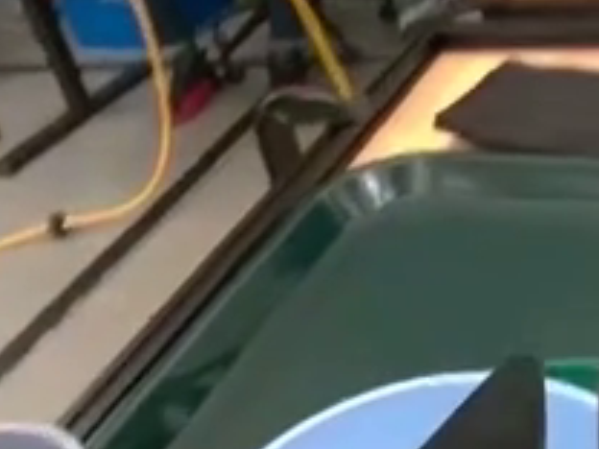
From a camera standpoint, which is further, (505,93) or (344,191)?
(505,93)

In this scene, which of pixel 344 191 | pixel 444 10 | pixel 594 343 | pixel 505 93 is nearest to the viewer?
pixel 594 343

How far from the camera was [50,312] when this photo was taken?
2.292 m

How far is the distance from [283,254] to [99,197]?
2.295 metres

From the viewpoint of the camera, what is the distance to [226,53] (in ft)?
10.927

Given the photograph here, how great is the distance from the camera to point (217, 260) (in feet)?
1.723

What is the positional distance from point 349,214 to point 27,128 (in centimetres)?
294.3

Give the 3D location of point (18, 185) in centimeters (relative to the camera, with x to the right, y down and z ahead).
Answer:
(-80.1, -11.2, 294.8)

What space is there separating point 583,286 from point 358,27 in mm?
2827

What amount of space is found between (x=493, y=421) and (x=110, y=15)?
139.96 inches

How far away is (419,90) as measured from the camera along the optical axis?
2.294 ft

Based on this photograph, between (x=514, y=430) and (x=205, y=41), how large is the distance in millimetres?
3442

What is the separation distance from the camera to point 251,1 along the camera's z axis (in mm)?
3536

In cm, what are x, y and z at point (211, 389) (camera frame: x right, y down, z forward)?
(-4.0, 8.0, 46.1)

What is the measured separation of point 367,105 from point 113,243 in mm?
1914

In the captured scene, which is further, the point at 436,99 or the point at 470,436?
the point at 436,99

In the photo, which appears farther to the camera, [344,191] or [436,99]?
[436,99]

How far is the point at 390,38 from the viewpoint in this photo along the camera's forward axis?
9.979 feet

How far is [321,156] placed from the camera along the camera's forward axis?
61.1cm

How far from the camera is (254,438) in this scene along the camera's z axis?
1.393 ft

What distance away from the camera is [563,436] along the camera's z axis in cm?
28.0

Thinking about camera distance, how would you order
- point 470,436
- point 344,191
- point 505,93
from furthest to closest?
point 505,93 > point 344,191 > point 470,436

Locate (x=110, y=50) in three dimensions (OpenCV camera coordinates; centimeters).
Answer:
(-65.5, -62.7, 357.2)
